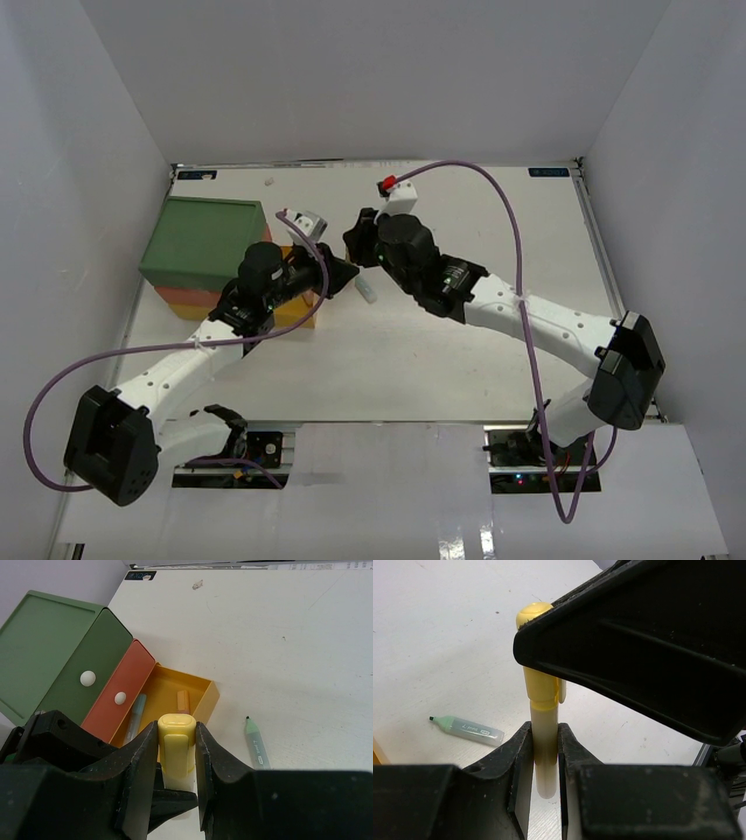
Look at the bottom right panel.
**my fingertips and the yellow highlighter @ (542, 706), less than 9.2 cm apart? Answer yes or no.**
yes

